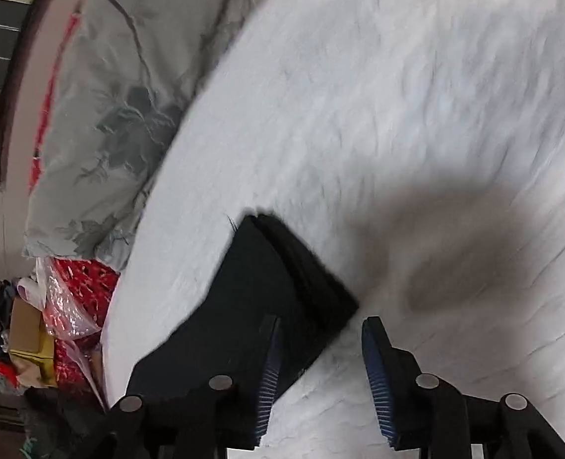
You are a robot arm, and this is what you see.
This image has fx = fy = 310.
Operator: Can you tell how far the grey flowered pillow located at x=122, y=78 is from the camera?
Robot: 14.3 inches.
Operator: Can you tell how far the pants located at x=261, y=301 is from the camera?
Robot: 7.8 inches.
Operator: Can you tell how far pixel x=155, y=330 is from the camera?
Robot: 14.2 inches.
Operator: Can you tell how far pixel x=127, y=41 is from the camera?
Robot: 12.8 inches.
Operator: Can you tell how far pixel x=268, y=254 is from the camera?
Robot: 7.9 inches.
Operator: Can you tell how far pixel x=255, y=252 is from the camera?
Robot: 8.3 inches.
